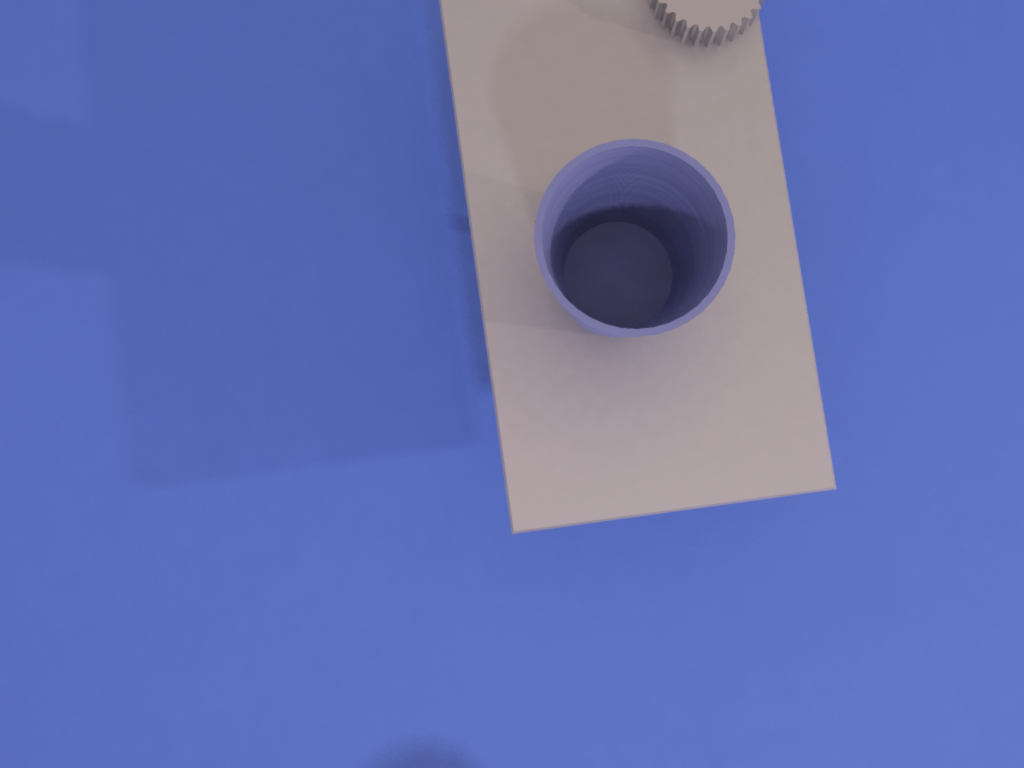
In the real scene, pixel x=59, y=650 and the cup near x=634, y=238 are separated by 35.1 centimetres, point to point.
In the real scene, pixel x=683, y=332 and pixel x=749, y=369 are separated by 3.4 centimetres, point to point.
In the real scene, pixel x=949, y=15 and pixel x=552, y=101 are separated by 24.2 centimetres, point to point.
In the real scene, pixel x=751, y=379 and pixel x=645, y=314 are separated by 5.5 centimetres, point to point.
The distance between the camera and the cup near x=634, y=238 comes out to 58.9 centimetres.
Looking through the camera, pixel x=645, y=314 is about 58.6 centimetres away.
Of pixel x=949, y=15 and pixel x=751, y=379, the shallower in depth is pixel x=751, y=379.
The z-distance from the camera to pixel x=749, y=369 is 58.7 centimetres.
